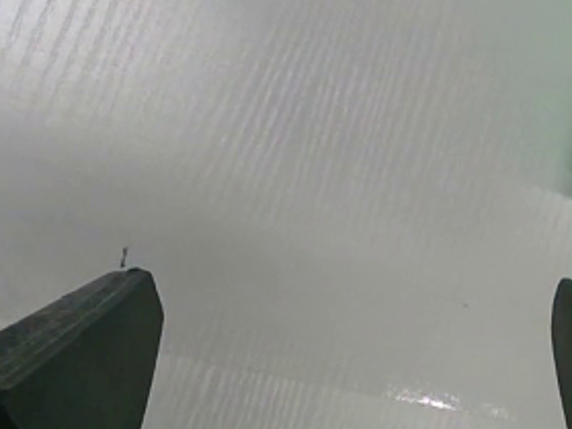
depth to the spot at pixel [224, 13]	26 centimetres
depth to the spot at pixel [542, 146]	31 centimetres
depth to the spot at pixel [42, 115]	24 centimetres
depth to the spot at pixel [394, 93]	28 centimetres
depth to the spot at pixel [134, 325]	14 centimetres
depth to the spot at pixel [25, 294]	25 centimetres
